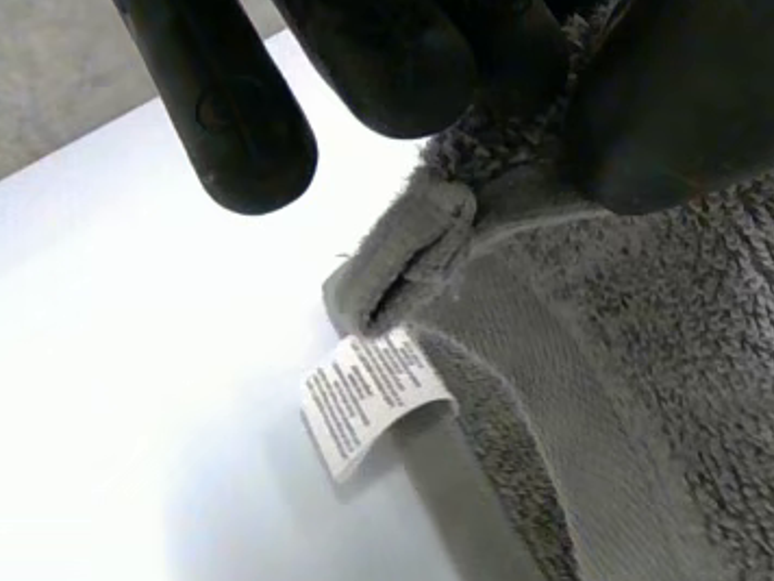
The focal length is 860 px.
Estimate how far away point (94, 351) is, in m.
0.35
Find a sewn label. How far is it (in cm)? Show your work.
Location: (368, 401)
Edges: (309, 437), (422, 351)
Apparent span = √((422 − 309)² + (437 − 351)²) = 142 px
Actual span ≈ 4.3 cm
Depth = focal length × actual span / apparent span = 860 × 4.3 / 142 = 26.0 cm
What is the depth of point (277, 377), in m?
0.29
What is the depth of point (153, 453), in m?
0.28
